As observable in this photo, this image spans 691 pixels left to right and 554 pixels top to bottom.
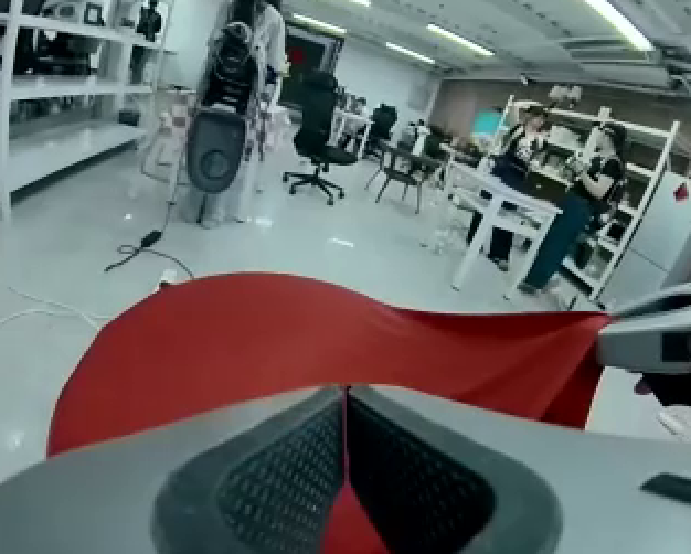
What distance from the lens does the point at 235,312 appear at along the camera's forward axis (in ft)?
1.397

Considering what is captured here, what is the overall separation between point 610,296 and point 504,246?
1188 millimetres

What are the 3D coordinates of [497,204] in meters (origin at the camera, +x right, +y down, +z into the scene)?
(0.959, -0.440, 1.941)

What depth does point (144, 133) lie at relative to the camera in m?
2.583

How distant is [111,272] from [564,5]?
14.867 ft

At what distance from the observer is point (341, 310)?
0.496m

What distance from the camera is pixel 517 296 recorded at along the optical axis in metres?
2.488

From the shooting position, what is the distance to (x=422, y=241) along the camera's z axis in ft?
9.432

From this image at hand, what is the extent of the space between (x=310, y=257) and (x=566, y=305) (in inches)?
89.36

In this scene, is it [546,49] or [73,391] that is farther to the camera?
[546,49]

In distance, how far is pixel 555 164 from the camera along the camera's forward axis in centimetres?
379.5

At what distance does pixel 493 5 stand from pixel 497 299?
329.7 cm

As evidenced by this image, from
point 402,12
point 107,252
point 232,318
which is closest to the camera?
point 232,318

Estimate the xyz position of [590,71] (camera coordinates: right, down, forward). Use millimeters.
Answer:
(3224, -2553, 3232)

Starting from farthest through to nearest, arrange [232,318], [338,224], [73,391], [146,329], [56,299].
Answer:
[338,224], [56,299], [232,318], [146,329], [73,391]

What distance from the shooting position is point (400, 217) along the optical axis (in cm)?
326.8

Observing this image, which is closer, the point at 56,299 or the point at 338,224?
the point at 56,299

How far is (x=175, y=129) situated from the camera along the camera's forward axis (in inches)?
66.45

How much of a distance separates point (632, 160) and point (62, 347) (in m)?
4.921

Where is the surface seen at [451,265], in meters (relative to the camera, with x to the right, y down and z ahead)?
(0.848, -0.077, 2.598)

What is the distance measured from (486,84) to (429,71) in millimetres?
955

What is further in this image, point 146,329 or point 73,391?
point 146,329

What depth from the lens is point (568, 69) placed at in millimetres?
3704
